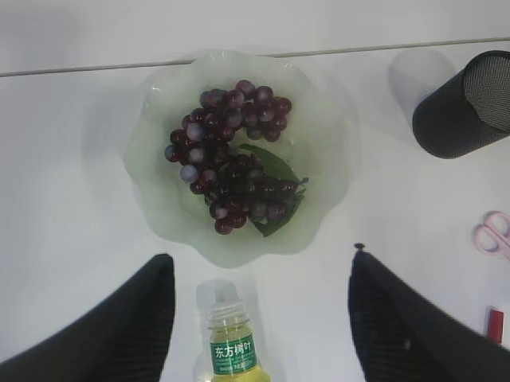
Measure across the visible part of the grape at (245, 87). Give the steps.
Physical size: about 1.9 cm
Opposite edges: (239, 81), (253, 95)
Apparent size = sqrt((253 - 239)^2 + (95 - 81)^2) = 20 px
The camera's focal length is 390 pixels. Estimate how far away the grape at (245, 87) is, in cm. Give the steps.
Depth = focal length * physical size / apparent size = 390 * 1.9 / 20 = 37.0 cm
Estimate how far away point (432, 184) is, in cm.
45.0
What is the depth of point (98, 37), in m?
0.450
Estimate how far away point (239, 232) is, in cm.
38.8
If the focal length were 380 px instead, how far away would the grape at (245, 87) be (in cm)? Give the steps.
Depth = focal length * physical size / apparent size = 380 * 1.9 / 20 = 36.1 cm
